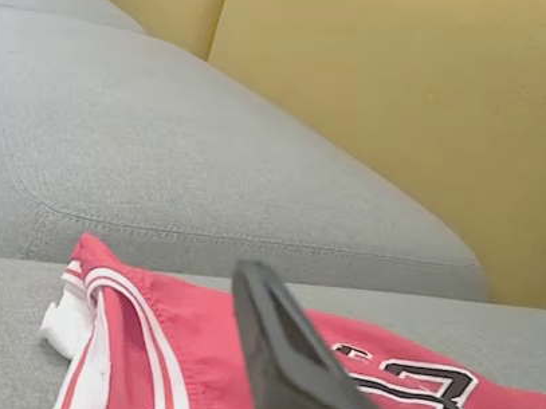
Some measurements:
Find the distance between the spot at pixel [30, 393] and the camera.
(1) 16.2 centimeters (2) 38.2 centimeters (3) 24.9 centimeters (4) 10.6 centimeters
3
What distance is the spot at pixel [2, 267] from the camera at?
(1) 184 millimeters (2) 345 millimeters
2
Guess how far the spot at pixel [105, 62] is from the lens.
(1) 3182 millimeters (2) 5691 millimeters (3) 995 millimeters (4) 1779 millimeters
3
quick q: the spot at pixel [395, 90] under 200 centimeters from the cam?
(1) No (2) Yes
2
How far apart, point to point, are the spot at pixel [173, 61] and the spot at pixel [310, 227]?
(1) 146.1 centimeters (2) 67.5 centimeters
2
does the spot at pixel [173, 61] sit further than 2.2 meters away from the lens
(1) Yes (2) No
2
